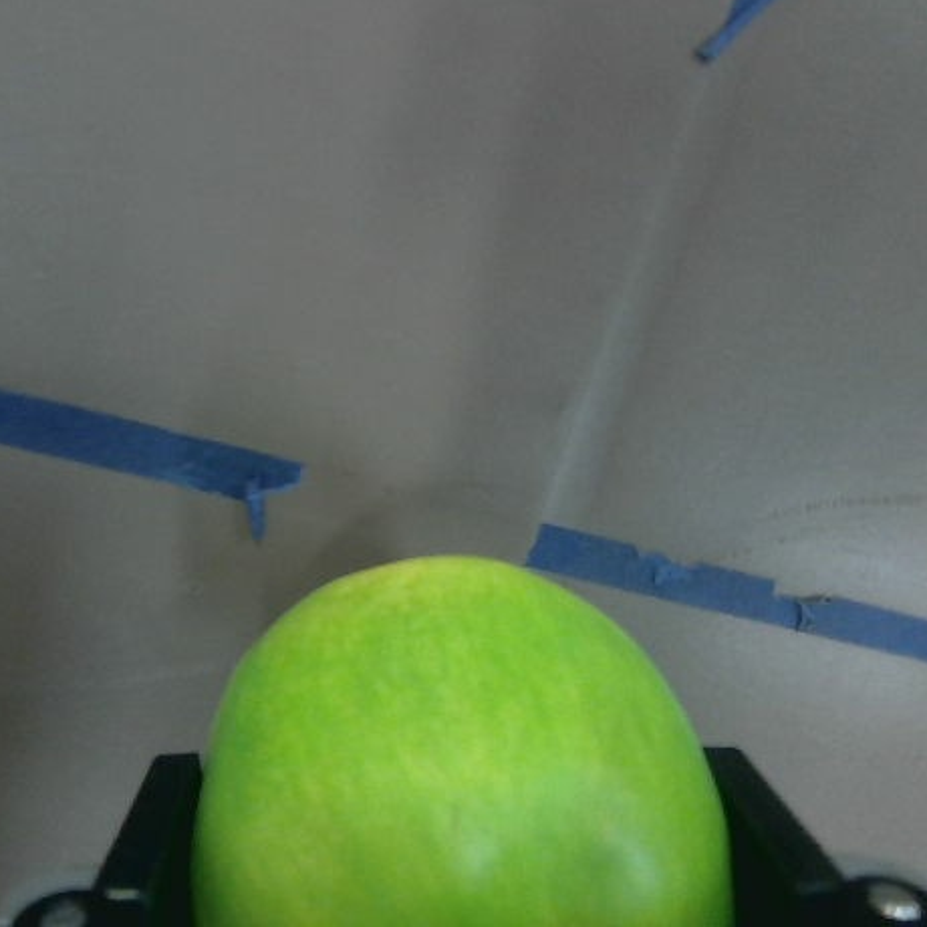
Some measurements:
1. Compute the distance from the fingertips to the apple. Give it in centimeters. Reply in plain English.
The apple is 3.6 cm away.
